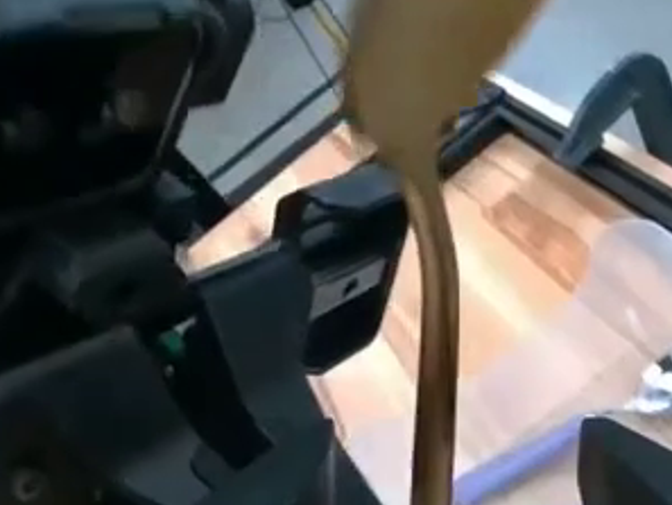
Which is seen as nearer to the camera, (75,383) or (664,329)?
(75,383)

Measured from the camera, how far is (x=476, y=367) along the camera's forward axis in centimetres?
45.6

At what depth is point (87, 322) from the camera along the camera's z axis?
0.137m

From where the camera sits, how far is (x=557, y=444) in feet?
1.241

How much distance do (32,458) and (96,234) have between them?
0.043 m

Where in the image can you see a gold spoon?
(435, 247)

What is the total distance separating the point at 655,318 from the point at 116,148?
1.141ft

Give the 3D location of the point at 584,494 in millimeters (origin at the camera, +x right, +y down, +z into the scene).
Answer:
(36, 35, 102)

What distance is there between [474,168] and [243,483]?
1.730ft

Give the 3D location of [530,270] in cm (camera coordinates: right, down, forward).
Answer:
(13.0, 1.2, 48.4)

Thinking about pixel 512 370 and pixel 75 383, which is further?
pixel 512 370

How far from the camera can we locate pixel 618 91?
1.621 feet

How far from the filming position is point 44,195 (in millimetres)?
138

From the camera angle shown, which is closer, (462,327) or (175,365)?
(175,365)

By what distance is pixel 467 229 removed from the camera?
545mm

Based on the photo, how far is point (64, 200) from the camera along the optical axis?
14.2cm

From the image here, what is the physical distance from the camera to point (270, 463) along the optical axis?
86 millimetres
